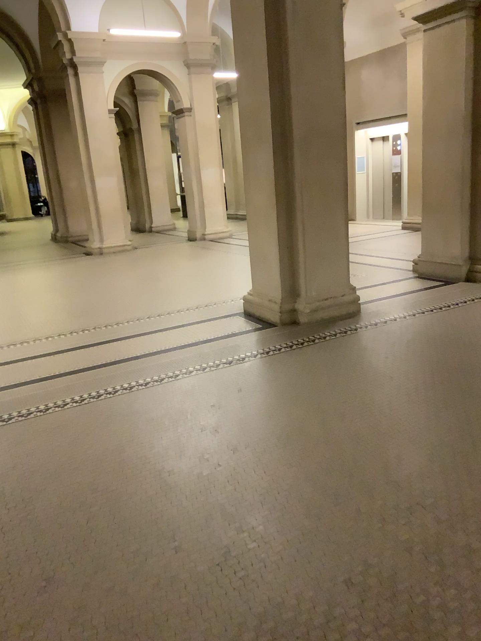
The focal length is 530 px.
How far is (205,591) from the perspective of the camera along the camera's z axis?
2.01 meters

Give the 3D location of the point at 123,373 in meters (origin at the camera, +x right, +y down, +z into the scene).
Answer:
(-0.96, 0.49, 4.40)

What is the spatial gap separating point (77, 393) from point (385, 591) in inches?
109

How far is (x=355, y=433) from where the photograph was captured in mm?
3088

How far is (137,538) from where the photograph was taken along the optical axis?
7.67ft

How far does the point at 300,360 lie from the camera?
14.3 feet

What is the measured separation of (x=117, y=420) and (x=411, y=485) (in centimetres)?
189

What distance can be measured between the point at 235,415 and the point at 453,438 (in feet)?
4.30

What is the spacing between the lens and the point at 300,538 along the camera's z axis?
7.38 ft

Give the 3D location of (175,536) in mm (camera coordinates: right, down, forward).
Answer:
(-280, 975, 2334)

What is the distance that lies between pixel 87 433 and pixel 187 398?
0.75 meters

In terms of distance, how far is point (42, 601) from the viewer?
203cm

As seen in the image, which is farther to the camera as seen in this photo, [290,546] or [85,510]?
[85,510]

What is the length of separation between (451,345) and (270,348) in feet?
4.91

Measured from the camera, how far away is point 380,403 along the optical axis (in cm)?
344

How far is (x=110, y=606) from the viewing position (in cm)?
198

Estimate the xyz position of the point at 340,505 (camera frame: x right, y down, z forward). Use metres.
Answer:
(0.46, 0.88, 2.44)

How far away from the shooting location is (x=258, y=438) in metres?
3.13

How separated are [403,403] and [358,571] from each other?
155 cm
